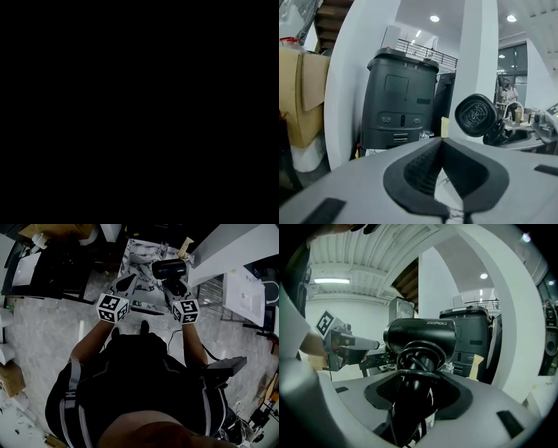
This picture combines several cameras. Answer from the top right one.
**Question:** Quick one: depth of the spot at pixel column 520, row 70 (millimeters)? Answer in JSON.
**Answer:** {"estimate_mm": 3185}

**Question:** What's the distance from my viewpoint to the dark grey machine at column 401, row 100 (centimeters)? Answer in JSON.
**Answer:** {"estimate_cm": 74.4}

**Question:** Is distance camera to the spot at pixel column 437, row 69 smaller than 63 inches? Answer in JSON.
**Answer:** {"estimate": true}

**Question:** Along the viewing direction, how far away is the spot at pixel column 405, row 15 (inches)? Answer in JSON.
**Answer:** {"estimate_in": 153.8}

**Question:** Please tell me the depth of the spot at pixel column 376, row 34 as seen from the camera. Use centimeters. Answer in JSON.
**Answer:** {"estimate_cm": 103.7}

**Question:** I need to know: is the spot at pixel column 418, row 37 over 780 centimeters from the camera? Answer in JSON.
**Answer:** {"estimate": false}

